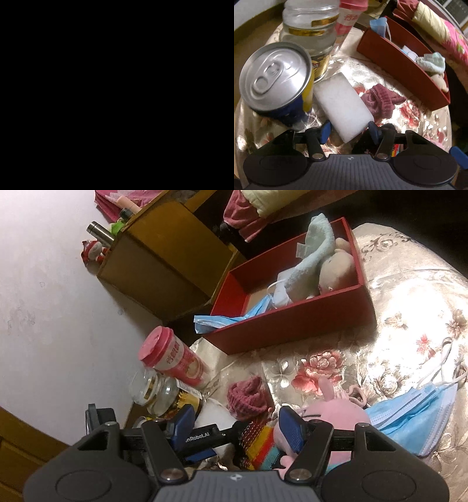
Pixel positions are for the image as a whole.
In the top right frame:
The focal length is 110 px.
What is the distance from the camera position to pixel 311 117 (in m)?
0.16

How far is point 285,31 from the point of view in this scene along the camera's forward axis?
0.270 ft

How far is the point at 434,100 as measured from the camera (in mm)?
226

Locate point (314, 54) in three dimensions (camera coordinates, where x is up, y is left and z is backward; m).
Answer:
(0.050, 0.041, -0.110)

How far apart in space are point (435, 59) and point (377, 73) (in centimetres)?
22.4

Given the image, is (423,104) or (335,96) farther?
(423,104)

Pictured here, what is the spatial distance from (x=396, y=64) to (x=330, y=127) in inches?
7.31

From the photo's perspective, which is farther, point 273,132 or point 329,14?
point 273,132

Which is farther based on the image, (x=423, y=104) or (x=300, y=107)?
(x=423, y=104)

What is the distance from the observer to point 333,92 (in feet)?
0.50

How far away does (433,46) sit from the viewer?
1.183ft

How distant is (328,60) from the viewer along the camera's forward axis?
153 mm

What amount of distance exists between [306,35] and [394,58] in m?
0.18

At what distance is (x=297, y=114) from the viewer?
73 mm

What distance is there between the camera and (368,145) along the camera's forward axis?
140 millimetres

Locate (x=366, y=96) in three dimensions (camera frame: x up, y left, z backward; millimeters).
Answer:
(3, -25, -179)

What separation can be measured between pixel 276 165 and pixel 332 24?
0.13m
